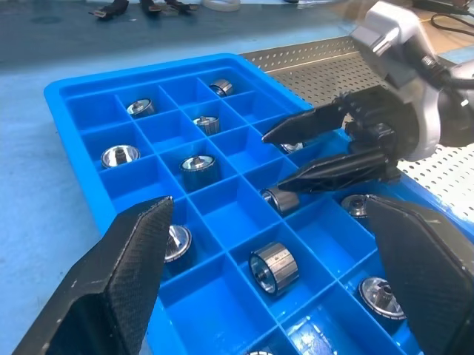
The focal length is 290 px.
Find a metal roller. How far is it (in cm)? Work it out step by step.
Pixel: (272, 264)
Endpoints: (261, 248), (287, 288)
Apparent size = √((287 − 261)² + (288 − 248)²) = 48 px
Actual size ≈ 3.3 cm
Distance from the camera = focal length × actual size ÷ apparent size = 290 × 3.3 ÷ 48 = 19.9 cm
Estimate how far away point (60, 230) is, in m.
0.235
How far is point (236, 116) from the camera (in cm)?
31.5
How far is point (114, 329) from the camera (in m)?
0.063
